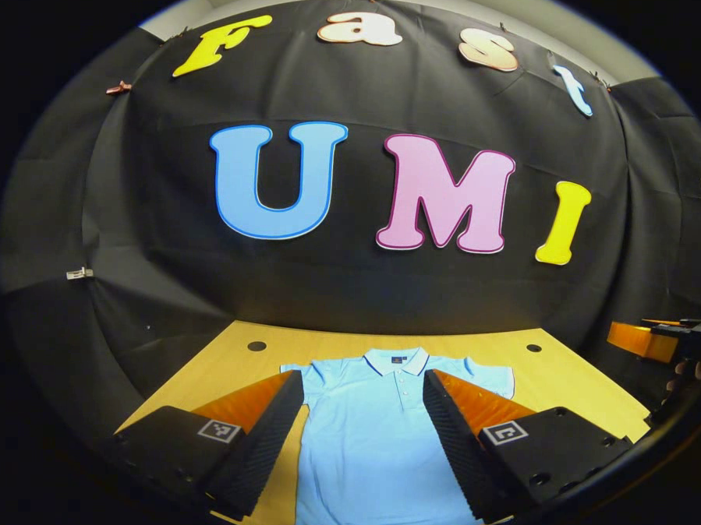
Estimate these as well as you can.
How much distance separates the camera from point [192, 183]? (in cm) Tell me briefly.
The distance from the camera to point [192, 183] is 53.7cm.
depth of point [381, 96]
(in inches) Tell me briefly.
Relative to the camera, point [381, 96] sits at a depth of 18.0in.
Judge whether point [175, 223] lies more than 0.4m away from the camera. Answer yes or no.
yes
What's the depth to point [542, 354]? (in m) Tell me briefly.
Point [542, 354] lies at roughly 0.540m from the camera.
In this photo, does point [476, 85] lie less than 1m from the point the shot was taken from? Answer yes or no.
yes
